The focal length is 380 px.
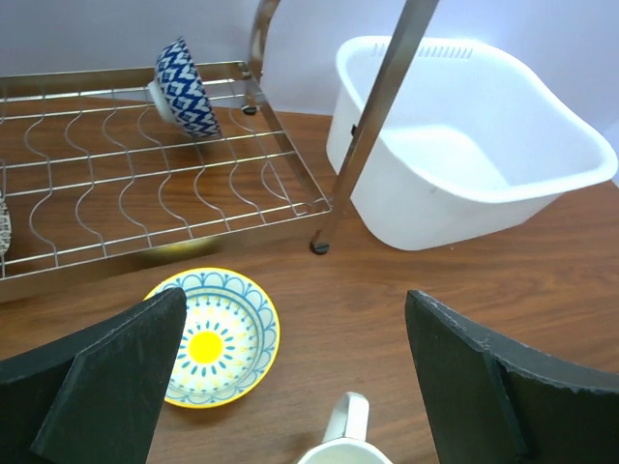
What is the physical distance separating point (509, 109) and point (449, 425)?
625 mm

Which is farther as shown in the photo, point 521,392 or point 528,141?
point 528,141

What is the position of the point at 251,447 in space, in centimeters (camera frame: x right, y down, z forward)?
(-5.5, 18.2, 32.1)

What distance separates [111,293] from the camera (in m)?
0.36

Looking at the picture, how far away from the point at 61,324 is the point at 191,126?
24.2 centimetres

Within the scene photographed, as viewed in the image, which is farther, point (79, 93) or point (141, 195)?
point (79, 93)

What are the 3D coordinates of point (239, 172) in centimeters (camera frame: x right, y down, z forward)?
(-10.1, -8.3, 49.8)

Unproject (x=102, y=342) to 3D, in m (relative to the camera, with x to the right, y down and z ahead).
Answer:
(-0.051, 0.026, 0.089)

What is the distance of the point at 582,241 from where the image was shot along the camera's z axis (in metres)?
0.60

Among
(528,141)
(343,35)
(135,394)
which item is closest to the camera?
(135,394)

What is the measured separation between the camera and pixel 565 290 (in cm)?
52.3

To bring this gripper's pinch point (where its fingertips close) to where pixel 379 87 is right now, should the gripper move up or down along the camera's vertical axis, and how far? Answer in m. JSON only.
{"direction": "up", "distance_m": 0.137}

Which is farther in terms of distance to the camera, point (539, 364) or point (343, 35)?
point (343, 35)

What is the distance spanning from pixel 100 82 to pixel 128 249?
0.26m

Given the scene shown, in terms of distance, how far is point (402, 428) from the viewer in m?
0.36

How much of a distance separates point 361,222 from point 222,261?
7.39 inches

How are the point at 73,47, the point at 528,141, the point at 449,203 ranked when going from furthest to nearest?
the point at 528,141
the point at 73,47
the point at 449,203

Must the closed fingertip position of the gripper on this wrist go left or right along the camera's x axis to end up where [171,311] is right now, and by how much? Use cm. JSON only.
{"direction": "left", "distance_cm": 4.2}

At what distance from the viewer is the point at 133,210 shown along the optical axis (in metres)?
0.42

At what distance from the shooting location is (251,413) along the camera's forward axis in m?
0.34

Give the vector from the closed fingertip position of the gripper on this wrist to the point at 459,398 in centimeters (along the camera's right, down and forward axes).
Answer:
(4.5, 1.7, -5.3)

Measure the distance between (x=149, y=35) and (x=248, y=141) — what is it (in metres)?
0.18

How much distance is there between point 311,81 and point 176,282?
39.5 centimetres

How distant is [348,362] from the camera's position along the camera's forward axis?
1.266 feet

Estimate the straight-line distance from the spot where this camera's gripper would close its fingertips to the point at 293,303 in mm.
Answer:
267

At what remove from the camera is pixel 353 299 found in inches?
16.97

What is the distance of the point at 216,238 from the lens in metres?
0.35
